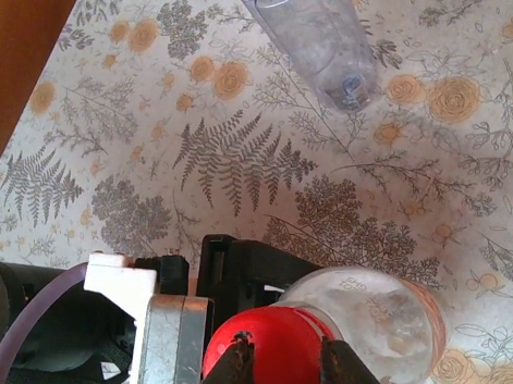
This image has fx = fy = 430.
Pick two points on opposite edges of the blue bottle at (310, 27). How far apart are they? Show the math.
Actual size ≈ 5.6 cm
Endpoints: (274, 43), (354, 9)
Size in the image = √((354 - 274)² + (43 - 9)²) = 87 px
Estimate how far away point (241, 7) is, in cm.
43.9
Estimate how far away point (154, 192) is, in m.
0.447
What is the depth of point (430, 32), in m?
0.349
